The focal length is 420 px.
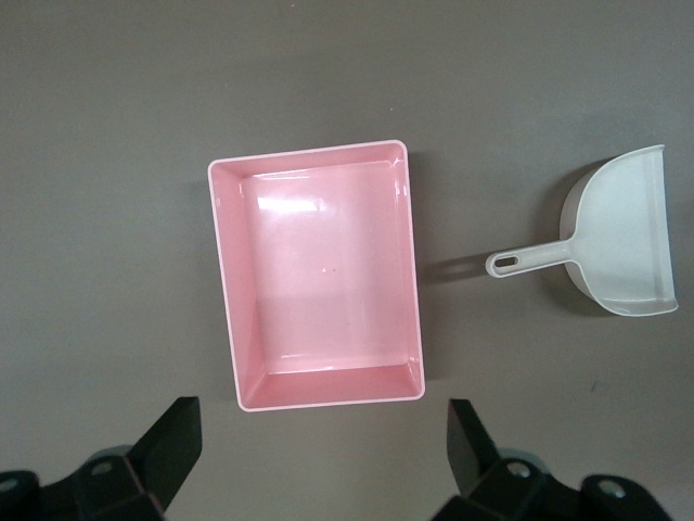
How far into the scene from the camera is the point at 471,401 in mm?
632

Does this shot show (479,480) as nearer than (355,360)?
Yes

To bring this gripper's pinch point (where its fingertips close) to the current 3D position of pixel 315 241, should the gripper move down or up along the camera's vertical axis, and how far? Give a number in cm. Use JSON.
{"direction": "up", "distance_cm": 9.7}

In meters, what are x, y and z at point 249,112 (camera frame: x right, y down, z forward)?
(-0.143, -0.217, 0.596)

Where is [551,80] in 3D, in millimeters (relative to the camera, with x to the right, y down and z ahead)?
(280, -257, 582)

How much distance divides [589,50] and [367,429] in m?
0.630

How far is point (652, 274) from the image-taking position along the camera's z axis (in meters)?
0.604

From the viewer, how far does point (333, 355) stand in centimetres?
63.0

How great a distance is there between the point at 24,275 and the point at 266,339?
1.242 ft

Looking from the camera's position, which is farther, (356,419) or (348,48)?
(356,419)

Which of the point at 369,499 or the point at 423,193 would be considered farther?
the point at 369,499

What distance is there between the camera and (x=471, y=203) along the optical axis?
60.2 cm

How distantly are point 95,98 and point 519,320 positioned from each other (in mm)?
696

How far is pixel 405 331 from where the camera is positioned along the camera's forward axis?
62.4cm

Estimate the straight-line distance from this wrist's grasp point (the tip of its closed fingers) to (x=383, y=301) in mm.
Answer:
458

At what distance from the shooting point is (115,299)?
62.9cm

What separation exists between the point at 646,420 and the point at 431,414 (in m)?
0.325

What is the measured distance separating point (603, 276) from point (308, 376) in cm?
45.5

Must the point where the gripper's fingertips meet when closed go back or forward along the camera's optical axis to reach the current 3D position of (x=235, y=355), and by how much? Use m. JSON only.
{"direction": "forward", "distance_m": 0.379}

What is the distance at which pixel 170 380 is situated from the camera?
0.640 m

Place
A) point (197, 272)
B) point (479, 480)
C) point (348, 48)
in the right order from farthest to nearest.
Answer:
point (197, 272) → point (348, 48) → point (479, 480)

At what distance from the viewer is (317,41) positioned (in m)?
0.584

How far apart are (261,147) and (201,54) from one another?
154mm

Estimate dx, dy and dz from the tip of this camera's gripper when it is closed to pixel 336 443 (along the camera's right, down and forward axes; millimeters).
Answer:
(-11, 212, 480)

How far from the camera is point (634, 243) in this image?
0.600 metres

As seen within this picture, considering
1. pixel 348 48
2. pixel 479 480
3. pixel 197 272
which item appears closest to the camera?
pixel 479 480

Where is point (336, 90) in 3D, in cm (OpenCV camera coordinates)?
(-1.9, -24.6, 59.0)
